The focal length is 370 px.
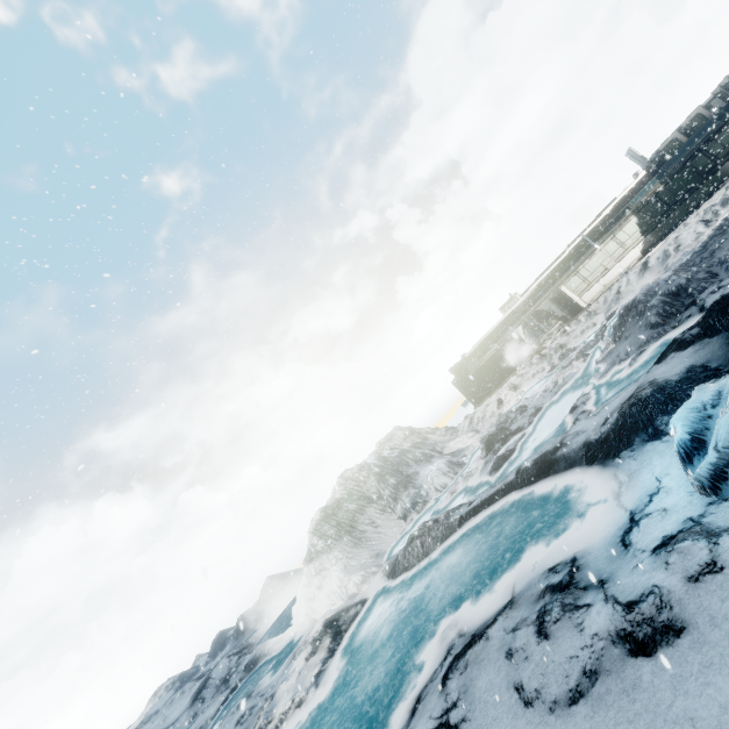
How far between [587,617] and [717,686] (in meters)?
2.21

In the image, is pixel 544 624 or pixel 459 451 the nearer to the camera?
pixel 544 624

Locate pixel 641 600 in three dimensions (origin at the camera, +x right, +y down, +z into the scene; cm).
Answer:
(446, 380, 597)

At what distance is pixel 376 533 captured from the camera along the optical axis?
2762cm

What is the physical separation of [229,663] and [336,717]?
110 feet

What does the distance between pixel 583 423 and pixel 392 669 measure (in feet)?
35.8

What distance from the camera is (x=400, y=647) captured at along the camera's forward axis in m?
13.1

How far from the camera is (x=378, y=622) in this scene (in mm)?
16554

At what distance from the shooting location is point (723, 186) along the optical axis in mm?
25812

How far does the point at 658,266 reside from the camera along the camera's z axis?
25.0 metres

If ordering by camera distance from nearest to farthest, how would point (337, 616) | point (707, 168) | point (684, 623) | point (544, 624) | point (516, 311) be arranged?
point (684, 623) → point (544, 624) → point (337, 616) → point (707, 168) → point (516, 311)

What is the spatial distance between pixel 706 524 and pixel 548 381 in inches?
849

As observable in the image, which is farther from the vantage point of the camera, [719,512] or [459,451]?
[459,451]

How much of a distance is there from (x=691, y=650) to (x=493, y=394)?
33.3 metres

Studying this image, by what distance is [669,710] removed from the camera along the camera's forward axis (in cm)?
466

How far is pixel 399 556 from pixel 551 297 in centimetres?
2585

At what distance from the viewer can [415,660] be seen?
11268mm

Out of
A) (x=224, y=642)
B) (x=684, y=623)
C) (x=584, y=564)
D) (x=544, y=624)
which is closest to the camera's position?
(x=684, y=623)

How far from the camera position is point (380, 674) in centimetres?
1267

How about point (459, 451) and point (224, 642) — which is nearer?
point (459, 451)

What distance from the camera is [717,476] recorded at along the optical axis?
6710mm

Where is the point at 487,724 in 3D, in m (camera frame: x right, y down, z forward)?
(2.25, 6.55, 6.75)

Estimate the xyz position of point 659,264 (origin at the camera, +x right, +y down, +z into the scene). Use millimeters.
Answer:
(19875, -6698, 24940)
